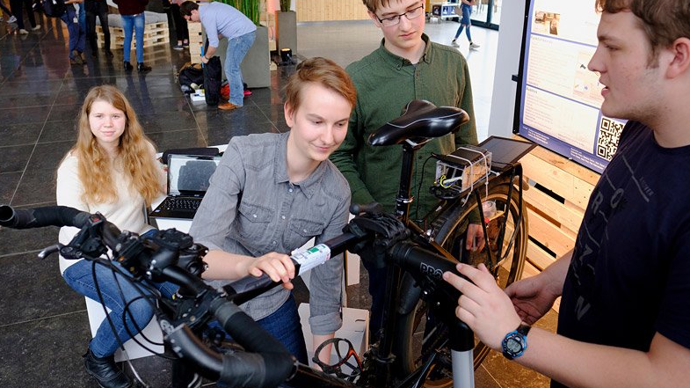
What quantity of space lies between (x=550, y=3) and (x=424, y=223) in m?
1.32

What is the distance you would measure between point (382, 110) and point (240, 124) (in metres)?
4.93

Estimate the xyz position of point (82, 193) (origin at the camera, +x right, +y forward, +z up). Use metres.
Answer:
(-1.21, 2.60, 0.00)

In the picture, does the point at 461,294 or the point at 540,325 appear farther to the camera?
the point at 540,325

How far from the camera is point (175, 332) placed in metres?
0.86

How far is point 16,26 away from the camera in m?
13.9

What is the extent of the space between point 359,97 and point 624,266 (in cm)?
130

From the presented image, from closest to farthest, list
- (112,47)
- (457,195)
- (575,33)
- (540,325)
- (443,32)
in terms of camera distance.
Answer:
(457,195), (575,33), (540,325), (112,47), (443,32)

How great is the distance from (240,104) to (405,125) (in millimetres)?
6288

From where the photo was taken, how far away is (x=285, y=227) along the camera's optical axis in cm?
182

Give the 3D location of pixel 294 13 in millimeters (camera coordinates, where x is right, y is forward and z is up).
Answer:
(-908, 10081, 3217)

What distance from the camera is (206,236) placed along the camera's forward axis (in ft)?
5.43

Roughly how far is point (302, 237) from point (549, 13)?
1.79m

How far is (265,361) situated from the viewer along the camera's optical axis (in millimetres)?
852

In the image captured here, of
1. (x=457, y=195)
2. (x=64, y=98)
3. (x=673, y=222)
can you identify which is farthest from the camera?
(x=64, y=98)

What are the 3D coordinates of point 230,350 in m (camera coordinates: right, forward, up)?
(-0.24, 1.16, -0.32)

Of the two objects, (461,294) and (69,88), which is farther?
(69,88)

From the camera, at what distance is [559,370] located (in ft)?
3.63

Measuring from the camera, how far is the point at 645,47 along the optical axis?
1.03 metres

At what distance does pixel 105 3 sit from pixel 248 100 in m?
4.35

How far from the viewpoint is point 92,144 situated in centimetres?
271

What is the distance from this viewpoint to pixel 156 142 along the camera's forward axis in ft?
20.3

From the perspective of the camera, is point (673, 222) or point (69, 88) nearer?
point (673, 222)
